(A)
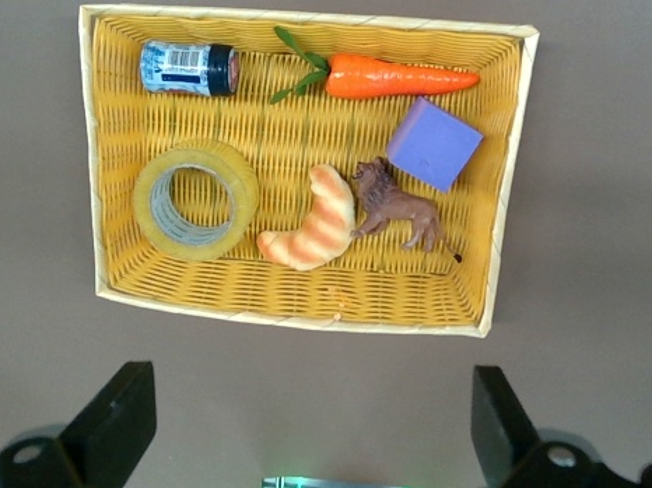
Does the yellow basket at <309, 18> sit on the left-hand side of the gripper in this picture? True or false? true
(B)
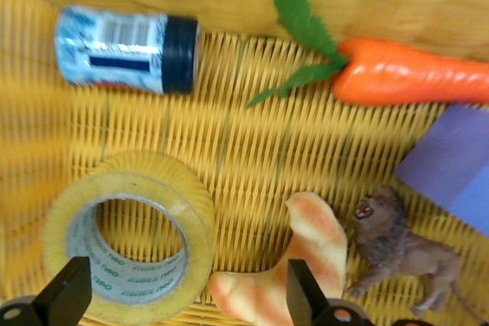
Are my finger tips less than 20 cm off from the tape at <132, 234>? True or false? true
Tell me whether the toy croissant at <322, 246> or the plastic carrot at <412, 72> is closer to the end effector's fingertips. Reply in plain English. It's the toy croissant.
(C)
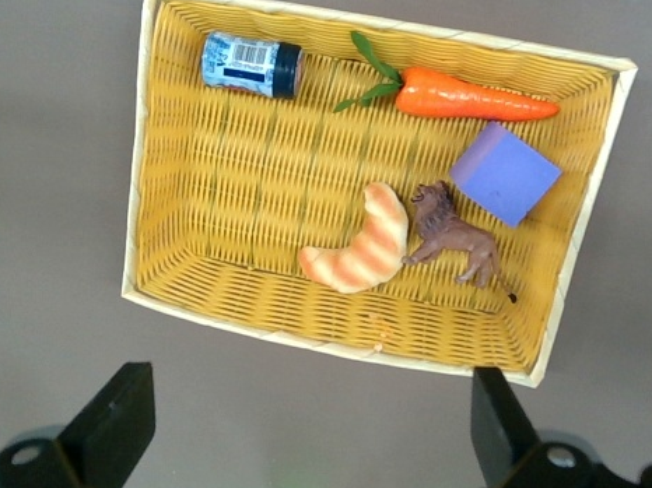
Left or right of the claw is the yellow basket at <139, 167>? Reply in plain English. Going by the photo, left.
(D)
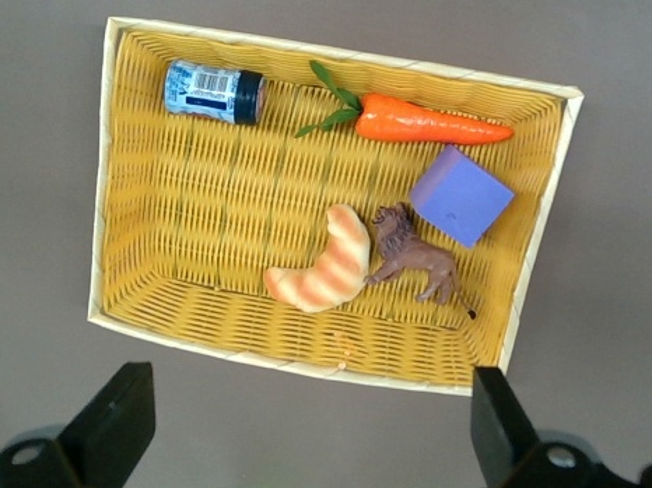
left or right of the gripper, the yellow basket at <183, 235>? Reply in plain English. Left, I think.
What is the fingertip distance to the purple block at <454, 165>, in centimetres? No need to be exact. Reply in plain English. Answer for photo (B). roughly 16 cm
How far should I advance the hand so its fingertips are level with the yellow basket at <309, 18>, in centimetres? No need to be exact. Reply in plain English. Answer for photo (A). Looks like 31 cm.
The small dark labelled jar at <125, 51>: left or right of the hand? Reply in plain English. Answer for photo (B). Left, that's it.
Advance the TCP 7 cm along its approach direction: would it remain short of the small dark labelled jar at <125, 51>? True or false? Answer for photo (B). false
